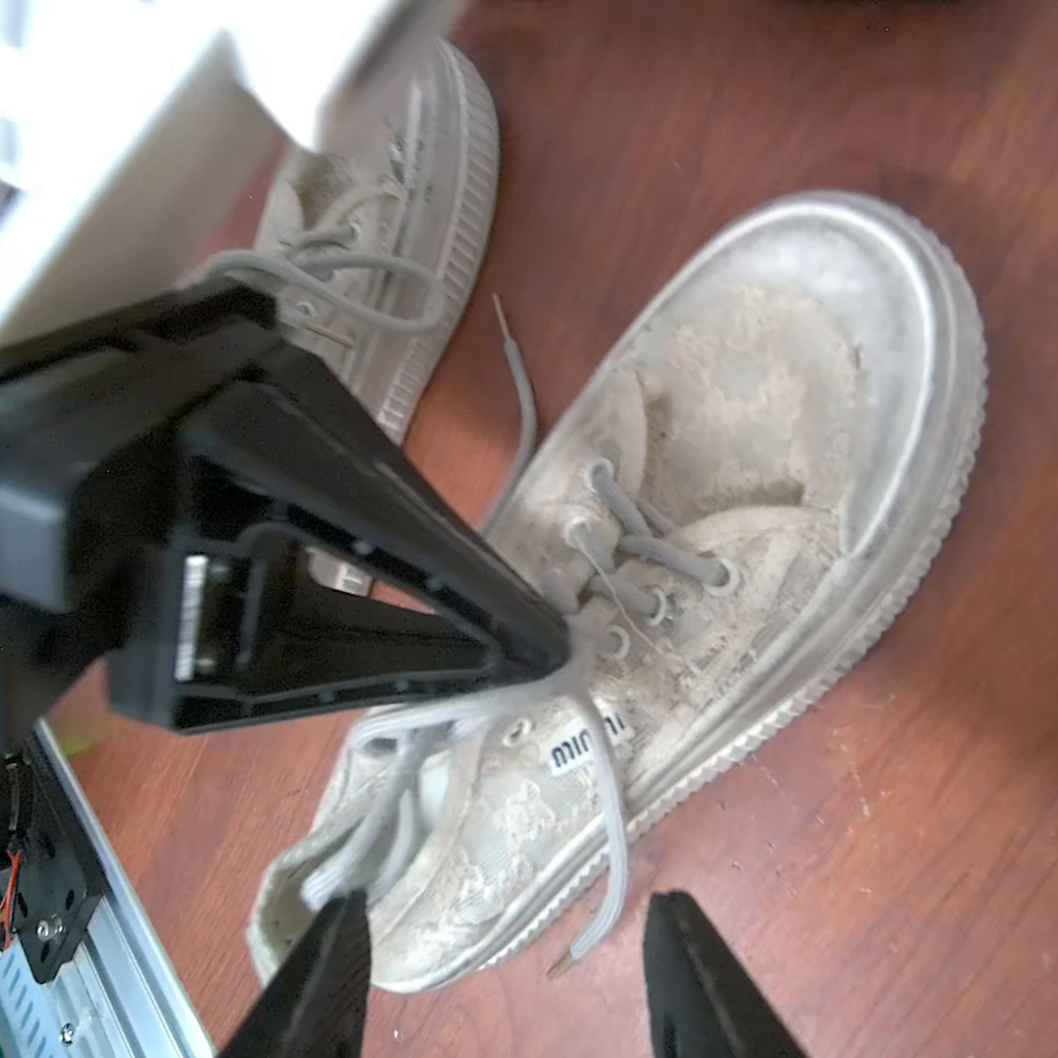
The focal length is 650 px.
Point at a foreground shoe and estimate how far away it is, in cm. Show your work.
Position in the image: (730, 510)
Opposite edges: (389, 988), (931, 236)
Apparent size = √((931 - 389)² + (988 - 236)²) = 927 px
Physical size ≈ 21.5 cm
Depth = focal length · physical size / apparent size = 650 · 21.5 / 927 = 15.1 cm
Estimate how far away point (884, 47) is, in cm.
18.5
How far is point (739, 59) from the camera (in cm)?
20.7
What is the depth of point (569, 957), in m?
0.206
